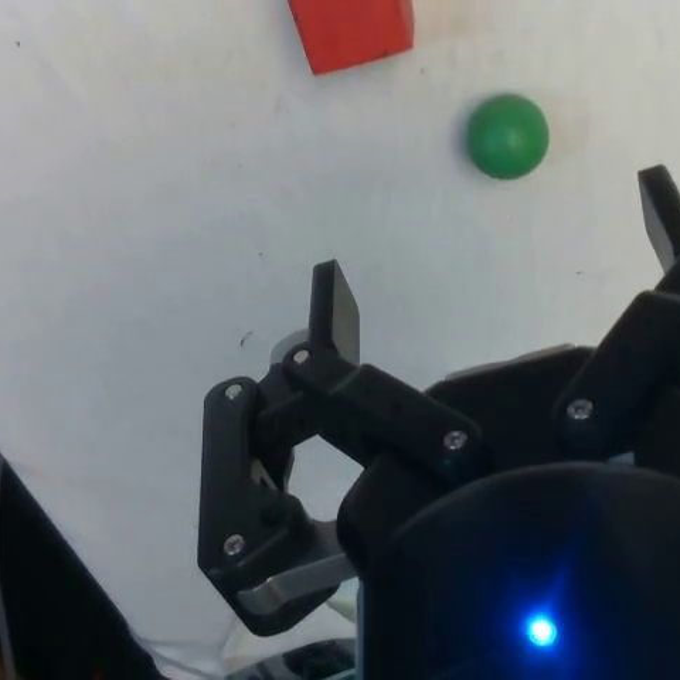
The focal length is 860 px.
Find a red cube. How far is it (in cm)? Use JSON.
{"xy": [350, 31], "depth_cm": 39.8}
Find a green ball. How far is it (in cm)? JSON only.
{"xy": [507, 136], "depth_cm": 44.3}
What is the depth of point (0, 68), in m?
0.470
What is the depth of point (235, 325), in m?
0.580
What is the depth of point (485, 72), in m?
0.459
